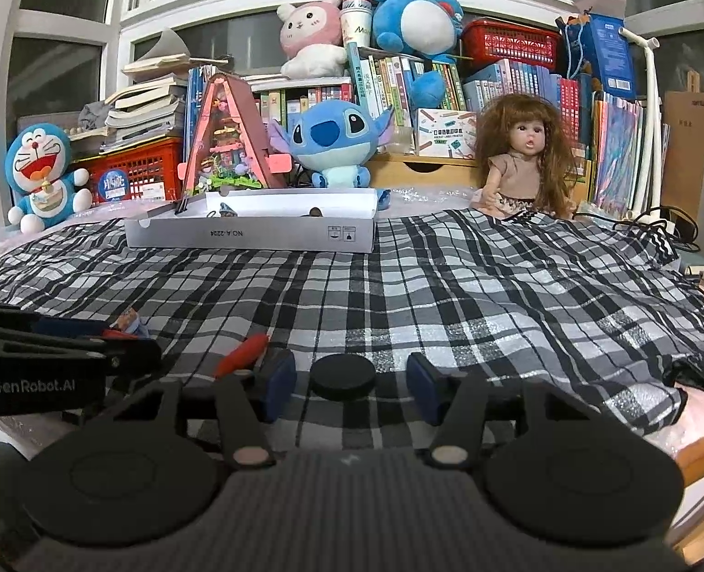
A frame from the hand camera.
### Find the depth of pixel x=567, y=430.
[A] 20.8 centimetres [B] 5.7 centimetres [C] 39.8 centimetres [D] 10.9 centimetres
[B] 5.7 centimetres

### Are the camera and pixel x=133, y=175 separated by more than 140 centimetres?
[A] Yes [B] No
[B] No

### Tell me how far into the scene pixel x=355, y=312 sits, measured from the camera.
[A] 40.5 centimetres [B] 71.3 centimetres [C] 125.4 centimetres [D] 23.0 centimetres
[D] 23.0 centimetres

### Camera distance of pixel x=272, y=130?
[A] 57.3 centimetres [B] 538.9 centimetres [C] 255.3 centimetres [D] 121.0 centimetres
[A] 57.3 centimetres

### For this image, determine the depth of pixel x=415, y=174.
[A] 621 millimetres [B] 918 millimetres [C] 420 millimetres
[A] 621 millimetres

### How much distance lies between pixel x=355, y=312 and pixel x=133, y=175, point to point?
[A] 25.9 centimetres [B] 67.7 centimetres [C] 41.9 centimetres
[B] 67.7 centimetres

